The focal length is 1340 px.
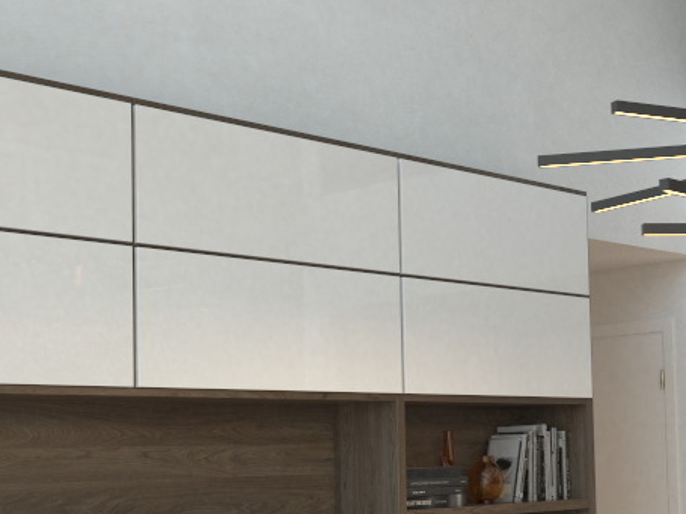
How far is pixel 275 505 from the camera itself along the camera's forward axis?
434 centimetres

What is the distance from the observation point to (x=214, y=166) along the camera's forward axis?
12.9 ft

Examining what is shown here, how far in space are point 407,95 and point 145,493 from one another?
1823mm

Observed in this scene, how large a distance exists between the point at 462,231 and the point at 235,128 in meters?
0.97

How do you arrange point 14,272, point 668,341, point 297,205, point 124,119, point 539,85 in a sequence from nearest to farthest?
point 14,272, point 124,119, point 297,205, point 539,85, point 668,341

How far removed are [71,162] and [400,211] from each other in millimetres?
1198

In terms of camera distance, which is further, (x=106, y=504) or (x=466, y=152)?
(x=466, y=152)

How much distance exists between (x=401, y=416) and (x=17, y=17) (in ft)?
5.43

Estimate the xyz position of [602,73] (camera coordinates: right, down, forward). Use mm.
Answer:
(1131, -804, 5833)

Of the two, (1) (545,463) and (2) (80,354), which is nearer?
(2) (80,354)

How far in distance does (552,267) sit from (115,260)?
6.05ft

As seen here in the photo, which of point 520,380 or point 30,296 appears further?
point 520,380

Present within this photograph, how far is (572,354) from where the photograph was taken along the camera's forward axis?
4.93 meters

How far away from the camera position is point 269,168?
4076 mm

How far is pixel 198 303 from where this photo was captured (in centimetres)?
384

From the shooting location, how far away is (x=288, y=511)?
437 centimetres

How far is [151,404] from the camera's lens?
4.09 meters

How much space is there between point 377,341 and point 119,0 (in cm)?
130

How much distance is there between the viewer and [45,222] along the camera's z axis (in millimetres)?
3565

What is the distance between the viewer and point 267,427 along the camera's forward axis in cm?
436

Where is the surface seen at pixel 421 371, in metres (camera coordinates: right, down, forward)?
(0.26, 0.38, 4.39)

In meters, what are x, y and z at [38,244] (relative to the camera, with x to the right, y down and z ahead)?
(-0.77, -0.03, 3.54)

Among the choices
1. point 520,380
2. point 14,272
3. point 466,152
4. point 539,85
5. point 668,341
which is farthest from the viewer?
point 668,341
